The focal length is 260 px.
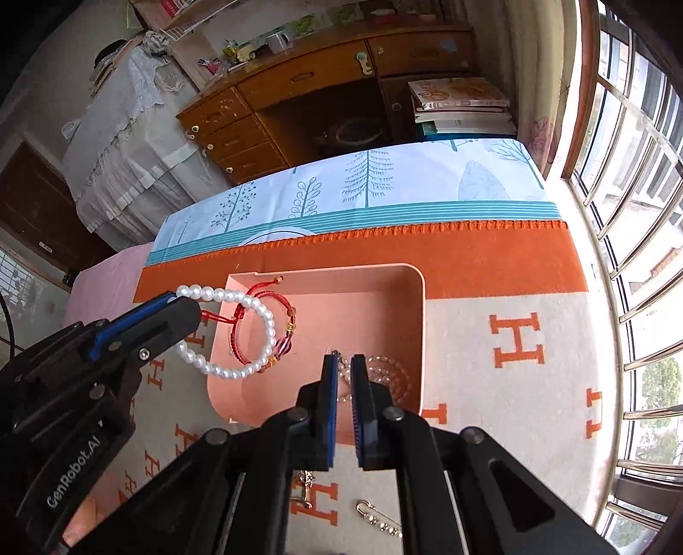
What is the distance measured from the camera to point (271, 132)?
923mm

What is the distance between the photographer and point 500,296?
7.57 inches

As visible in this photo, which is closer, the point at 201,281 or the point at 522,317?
the point at 522,317

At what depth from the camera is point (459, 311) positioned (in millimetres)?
200

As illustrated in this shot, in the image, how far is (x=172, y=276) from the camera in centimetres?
35.3

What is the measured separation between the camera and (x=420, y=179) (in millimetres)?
270

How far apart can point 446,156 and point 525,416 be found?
292 millimetres

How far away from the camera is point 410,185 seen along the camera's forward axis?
0.884 ft

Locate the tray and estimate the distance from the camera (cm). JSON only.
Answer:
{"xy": [421, 299], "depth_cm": 17.4}

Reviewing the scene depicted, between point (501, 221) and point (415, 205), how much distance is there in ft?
0.30

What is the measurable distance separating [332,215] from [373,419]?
248 millimetres

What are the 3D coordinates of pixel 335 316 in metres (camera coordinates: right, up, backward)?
(-0.006, -0.020, -0.235)

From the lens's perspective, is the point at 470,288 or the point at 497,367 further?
the point at 470,288

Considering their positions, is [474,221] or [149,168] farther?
[149,168]

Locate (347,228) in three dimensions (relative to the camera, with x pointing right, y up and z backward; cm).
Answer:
(0.5, 7.0, -27.3)

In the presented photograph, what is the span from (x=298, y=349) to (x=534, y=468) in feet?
0.77

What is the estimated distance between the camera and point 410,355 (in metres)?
0.19

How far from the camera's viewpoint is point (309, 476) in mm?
184
